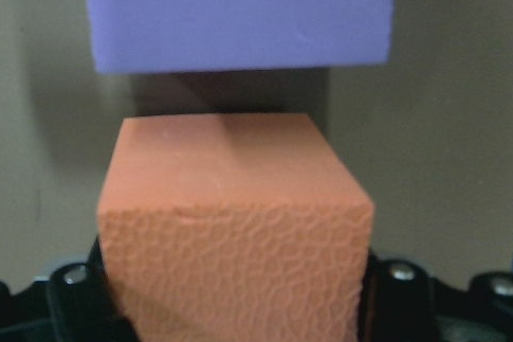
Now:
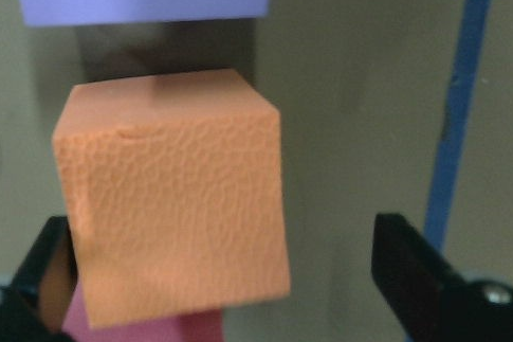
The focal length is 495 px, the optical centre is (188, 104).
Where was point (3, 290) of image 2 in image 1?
on the gripper
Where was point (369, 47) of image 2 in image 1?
[455, 81]
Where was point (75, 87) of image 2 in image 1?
[125, 122]
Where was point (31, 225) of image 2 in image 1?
hidden
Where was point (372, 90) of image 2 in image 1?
[456, 129]
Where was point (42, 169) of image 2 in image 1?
[84, 214]
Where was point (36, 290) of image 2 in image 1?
on the gripper
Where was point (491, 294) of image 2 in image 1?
on the gripper
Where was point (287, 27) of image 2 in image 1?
hidden
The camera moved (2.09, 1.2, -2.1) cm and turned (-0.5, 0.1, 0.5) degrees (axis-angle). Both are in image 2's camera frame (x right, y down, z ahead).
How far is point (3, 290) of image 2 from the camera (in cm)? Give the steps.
Match in image 1: it moves with the camera, so can't triangulate
Depth by eye ~ 10.4 cm
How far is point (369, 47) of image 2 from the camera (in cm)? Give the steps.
Match in image 1: (455, 81)
Lens distortion: small
Corrected for the turn = (455, 81) rotated by (0.5, -0.1, -0.5) degrees = (454, 74)
Shift in x = 454 - 369 = 85 px
Pixels from centre = 454 - 188 = 266 px
Depth = (focal length * move right - pixels from centre * move ahead) / shift = (495 * 2.09 - 266 * (-2.1)) / 85 = (1034.55 - (-558.6)) / 85 = 1593.15 / 85 = 18.7 cm
